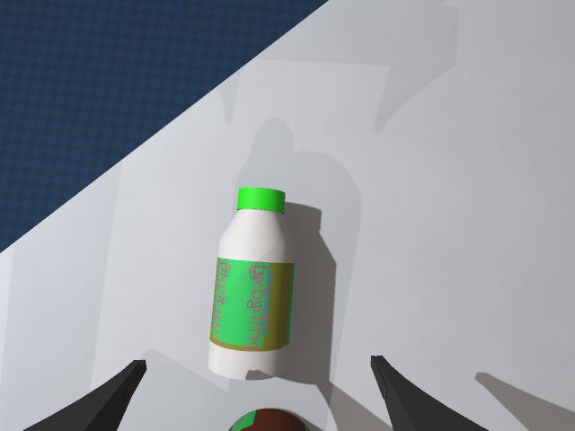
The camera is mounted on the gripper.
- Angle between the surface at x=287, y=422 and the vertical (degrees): 0
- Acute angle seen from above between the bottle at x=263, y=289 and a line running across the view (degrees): 86
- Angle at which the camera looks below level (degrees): 84
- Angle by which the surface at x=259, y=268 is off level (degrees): 12
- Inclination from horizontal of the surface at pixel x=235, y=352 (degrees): 10
